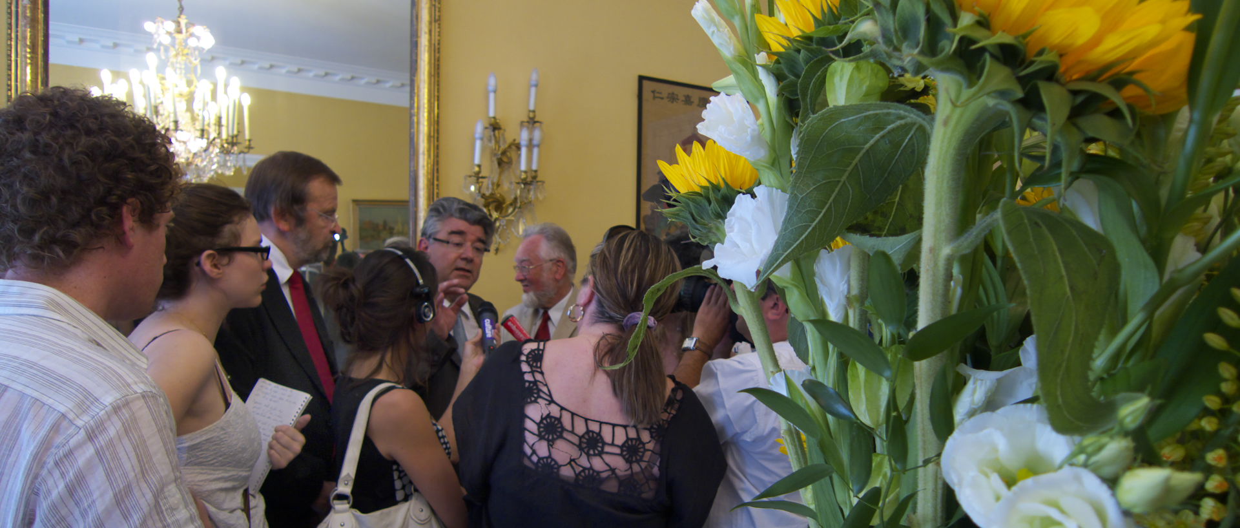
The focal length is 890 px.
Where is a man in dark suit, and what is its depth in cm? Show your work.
Pixel: (455, 274)
Edges: (438, 418), (460, 200)
Span in the image = √((460 − 438)² + (418 − 200)²) = 219 px
True span ≈ 56.8 cm
Distance from the camera = focal length × true span / span in the image = 890 × 56.8 / 219 = 230.8 cm
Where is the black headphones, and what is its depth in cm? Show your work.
Pixel: (419, 289)
Edges: (400, 249), (432, 318)
Span in the image = √((432 − 400)² + (318 − 249)²) = 76 px
True span ≈ 14.7 cm
Distance from the camera = focal length × true span / span in the image = 890 × 14.7 / 76 = 172.1 cm
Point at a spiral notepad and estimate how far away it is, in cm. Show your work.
Pixel: (269, 417)
Edges: (252, 494), (280, 384)
Span in the image = √((280 − 252)² + (494 − 384)²) = 114 px
True span ≈ 19.4 cm
Distance from the camera = focal length × true span / span in the image = 890 × 19.4 / 114 = 151.5 cm
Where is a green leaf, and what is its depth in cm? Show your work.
Pixel: (1064, 306)
Edges: (1049, 212), (1084, 433)
Span in the image = √((1084 − 1049)² + (433 − 212)²) = 224 px
True span ≈ 13.4 cm
Distance from the camera = focal length × true span / span in the image = 890 × 13.4 / 224 = 53.2 cm
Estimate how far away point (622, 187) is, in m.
2.974
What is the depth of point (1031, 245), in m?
0.538
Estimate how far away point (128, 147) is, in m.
1.077
